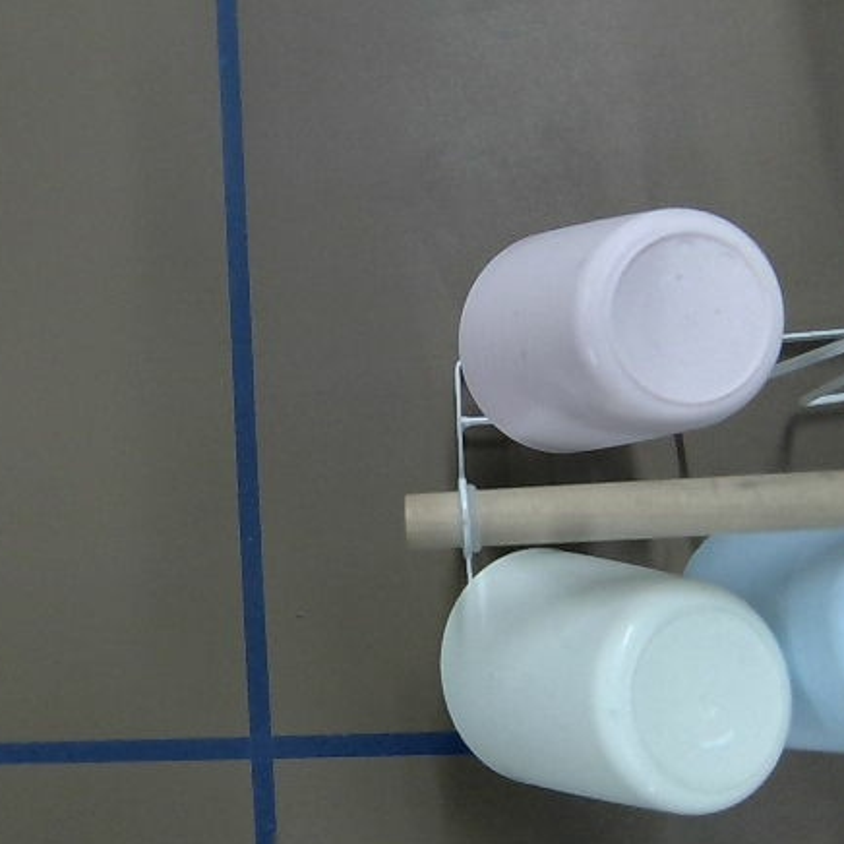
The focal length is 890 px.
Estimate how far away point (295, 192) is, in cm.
40.9
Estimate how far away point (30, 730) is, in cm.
41.1
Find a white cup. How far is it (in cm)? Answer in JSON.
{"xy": [610, 682], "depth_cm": 21.6}
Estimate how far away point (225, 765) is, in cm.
39.6
